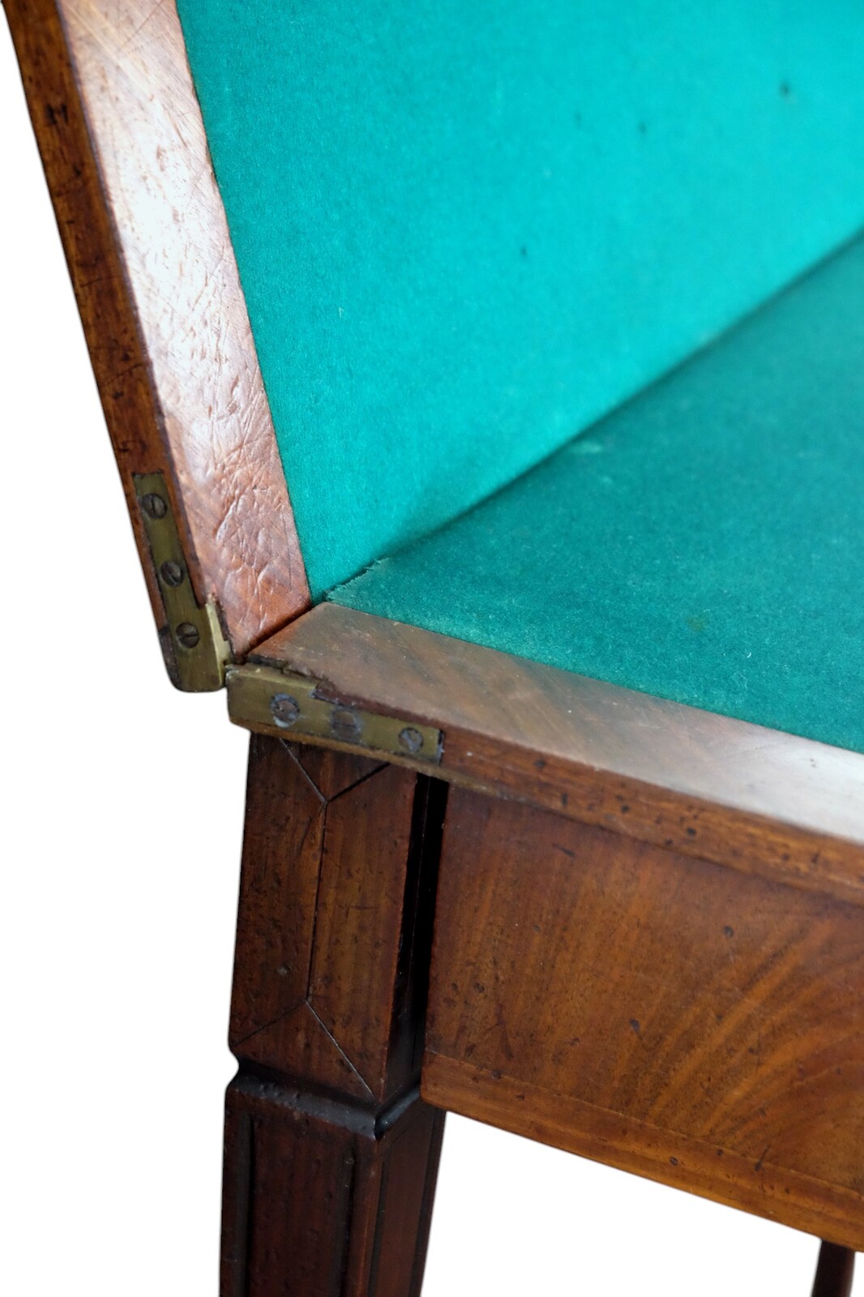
### Pixel (774, 490) and pixel (188, 421): which is further from the camera?
pixel (774, 490)

### Which is further off, the brass hinge plate at (178, 593) or pixel (738, 504)?
pixel (738, 504)

### Between the brass hinge plate at (178, 593) and pixel (188, 421), what's the distance?
4.0 centimeters

### Can you estimate how far pixel (774, 490) is from pixel (738, 504)?
2.3 centimeters

### From the camera, how far is pixel (282, 767)?
56.5 centimeters

